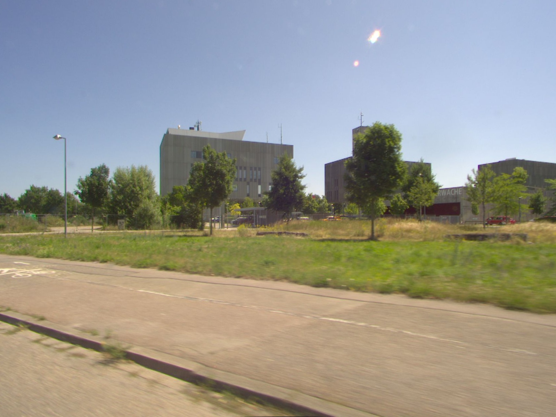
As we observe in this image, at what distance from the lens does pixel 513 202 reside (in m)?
45.5

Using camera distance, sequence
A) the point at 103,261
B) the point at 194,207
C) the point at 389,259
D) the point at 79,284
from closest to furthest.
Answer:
the point at 79,284 < the point at 103,261 < the point at 389,259 < the point at 194,207

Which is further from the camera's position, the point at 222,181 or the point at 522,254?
the point at 222,181

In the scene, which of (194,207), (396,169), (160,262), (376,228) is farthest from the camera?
(194,207)

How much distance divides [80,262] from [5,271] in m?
1.85

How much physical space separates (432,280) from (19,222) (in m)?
46.6

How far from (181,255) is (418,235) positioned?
16284mm

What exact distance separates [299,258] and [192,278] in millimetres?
3944

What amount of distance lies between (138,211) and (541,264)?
4494 cm

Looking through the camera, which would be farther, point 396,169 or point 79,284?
point 396,169

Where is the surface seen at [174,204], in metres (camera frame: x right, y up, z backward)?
(-17.20, 0.70, -56.74)

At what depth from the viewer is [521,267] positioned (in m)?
8.92

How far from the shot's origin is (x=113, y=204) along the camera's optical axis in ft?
154

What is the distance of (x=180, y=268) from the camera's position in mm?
8821

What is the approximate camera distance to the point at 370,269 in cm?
852

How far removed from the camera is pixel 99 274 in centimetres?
830

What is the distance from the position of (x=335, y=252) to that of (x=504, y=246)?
9389 millimetres

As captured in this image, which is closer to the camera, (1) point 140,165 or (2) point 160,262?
(2) point 160,262

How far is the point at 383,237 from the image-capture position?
22.9 m

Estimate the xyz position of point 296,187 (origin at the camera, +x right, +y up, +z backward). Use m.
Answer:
(2.30, 2.44, -41.56)

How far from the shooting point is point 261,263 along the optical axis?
929cm

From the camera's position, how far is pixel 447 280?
6732 millimetres

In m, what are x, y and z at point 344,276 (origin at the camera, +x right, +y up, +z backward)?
(1.39, -1.36, -7.14)
